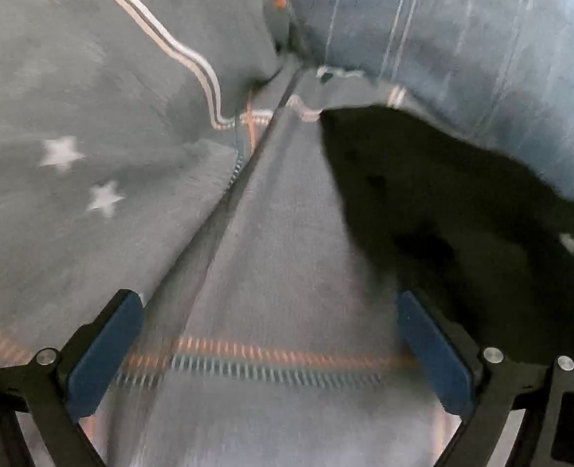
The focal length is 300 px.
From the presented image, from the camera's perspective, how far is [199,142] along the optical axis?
7.29 inches

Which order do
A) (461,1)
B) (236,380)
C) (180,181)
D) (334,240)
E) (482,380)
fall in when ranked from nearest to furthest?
(482,380) → (236,380) → (180,181) → (334,240) → (461,1)

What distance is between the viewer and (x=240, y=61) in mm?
229

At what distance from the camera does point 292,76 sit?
0.30 metres

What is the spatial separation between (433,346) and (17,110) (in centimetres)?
19.0

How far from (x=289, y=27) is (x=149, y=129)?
0.858 feet

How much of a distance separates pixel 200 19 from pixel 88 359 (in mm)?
231

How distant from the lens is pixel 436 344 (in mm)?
83

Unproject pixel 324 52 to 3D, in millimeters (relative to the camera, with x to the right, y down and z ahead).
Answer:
(49, -221, 327)

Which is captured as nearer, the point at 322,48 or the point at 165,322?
the point at 165,322

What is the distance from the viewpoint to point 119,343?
3.37 inches

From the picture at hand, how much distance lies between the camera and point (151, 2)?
14.5 cm

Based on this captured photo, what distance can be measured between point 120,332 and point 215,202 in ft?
0.33

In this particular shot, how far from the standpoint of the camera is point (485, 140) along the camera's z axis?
361mm

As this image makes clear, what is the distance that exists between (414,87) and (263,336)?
339 millimetres

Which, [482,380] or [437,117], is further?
[437,117]

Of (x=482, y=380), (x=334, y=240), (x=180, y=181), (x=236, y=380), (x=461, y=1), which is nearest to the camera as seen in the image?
(x=482, y=380)

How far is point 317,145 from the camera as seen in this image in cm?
23.5

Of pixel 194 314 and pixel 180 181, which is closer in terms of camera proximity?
pixel 194 314

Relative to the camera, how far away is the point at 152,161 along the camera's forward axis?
6.00 inches

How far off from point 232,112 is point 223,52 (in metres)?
0.05

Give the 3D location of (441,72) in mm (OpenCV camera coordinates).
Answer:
(198, -196, 309)

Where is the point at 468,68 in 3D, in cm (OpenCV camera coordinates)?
(23.7, -20.2, 29.8)
